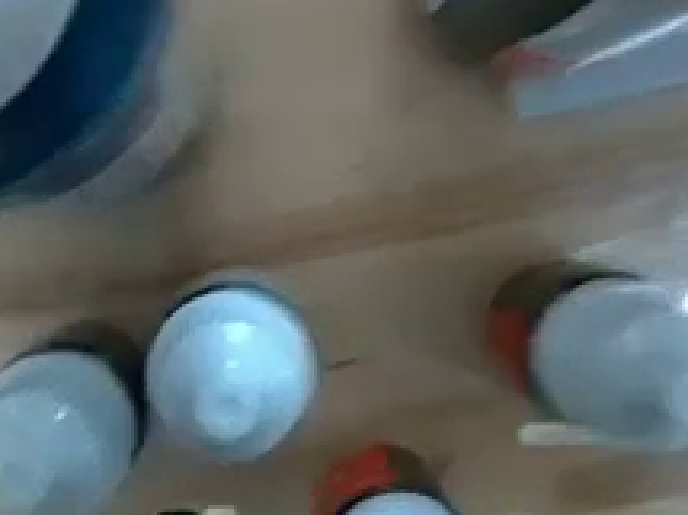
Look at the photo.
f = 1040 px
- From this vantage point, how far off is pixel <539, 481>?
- Around 0.149 m.
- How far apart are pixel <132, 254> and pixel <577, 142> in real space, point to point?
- Around 0.063 m.
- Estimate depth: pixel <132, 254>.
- Around 0.142 m.
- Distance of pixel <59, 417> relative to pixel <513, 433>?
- Around 0.071 m.
